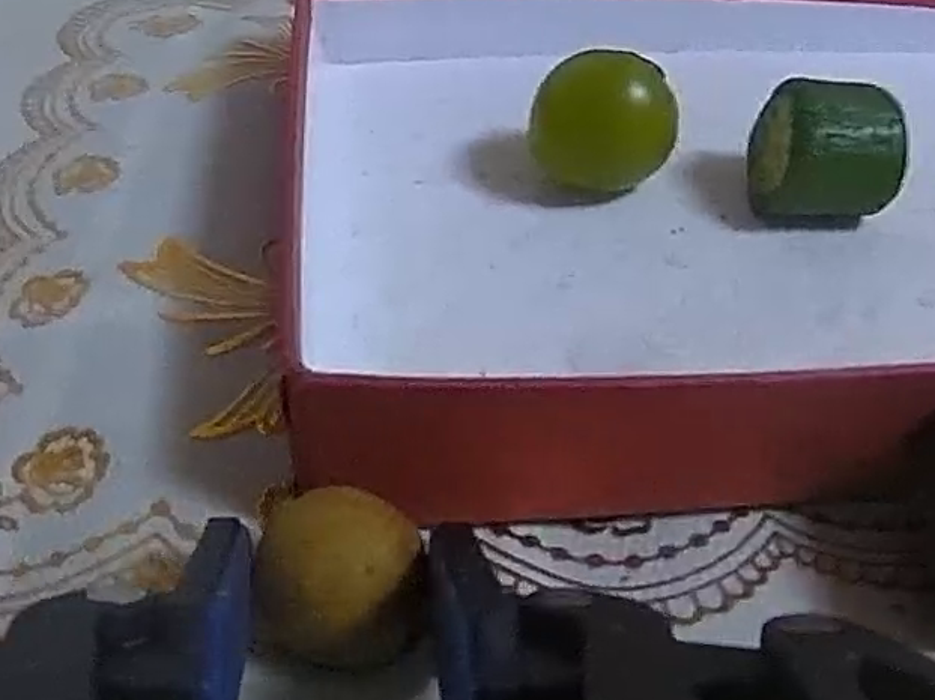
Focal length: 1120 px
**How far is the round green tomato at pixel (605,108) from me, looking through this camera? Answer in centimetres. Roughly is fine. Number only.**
25

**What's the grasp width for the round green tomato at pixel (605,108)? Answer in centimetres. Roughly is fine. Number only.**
3

